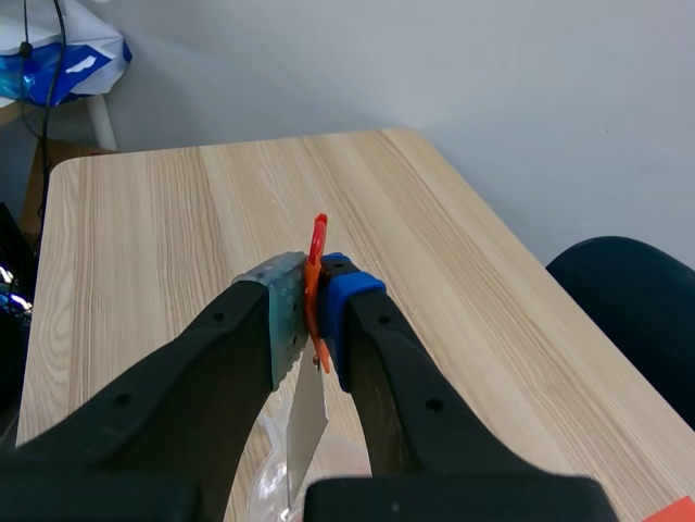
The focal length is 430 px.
> How far is the spot at (235,21) from me, looking through this camera?
28.7in
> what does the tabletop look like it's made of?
It looks like light wood or a wood-grain laminate.
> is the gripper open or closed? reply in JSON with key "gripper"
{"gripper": "closed"}
> The spot at (674,336) vs the spot at (163,355), which is nearer the lens?
the spot at (163,355)
> How far off is the spot at (316,63) from whoever took this picture?
29.3in
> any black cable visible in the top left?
Yes, there is.
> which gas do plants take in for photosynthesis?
Carbon dioxide
